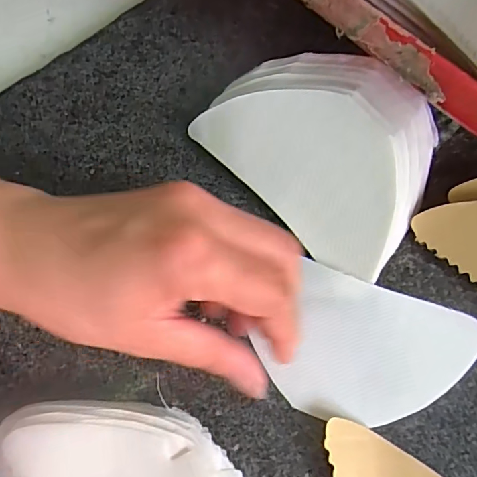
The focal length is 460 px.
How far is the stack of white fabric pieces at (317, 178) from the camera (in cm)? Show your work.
Edge pixels: (229, 84), (397, 249)
Physical size ≈ 14.3 cm
Apparent size = √((397 − 229)² + (249 − 84)²) = 235 px
Distance = focal length × physical size ÷ apparent size = 460 × 14.3 ÷ 235 = 28.0 cm
